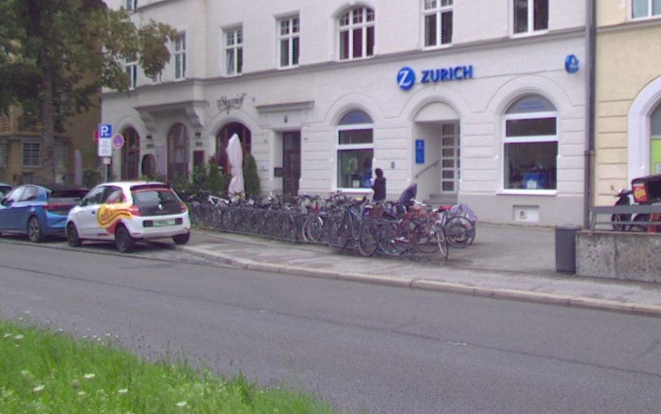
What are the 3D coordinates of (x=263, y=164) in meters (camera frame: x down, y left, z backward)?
(-1.58, 2.54, -29.45)

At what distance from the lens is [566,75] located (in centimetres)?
2036

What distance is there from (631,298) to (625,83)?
11073 mm

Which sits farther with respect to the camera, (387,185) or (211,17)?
(211,17)

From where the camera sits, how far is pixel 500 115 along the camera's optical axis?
22.0m

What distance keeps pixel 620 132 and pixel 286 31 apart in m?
14.1

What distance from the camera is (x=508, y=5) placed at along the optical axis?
857 inches

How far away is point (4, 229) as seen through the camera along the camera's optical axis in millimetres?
22137

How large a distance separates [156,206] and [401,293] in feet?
27.3

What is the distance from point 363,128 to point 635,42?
9791 mm

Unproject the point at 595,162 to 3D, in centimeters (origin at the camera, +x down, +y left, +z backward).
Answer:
(-113, -706, -1980)

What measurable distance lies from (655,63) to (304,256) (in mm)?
10210

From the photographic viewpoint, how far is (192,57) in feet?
104

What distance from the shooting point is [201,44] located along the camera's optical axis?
31955 millimetres

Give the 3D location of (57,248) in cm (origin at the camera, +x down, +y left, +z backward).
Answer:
(102, 706, -2046)

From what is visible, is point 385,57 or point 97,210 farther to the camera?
point 385,57

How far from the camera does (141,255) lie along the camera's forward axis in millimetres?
17995

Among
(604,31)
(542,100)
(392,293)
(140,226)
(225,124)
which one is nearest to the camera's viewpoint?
(392,293)

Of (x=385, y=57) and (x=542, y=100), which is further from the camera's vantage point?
(x=385, y=57)

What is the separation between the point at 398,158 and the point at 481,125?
3.31 m

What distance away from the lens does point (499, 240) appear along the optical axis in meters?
18.3

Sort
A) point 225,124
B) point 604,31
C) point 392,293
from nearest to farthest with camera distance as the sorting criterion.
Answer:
point 392,293 < point 604,31 < point 225,124

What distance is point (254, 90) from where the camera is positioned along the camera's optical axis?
97.7ft
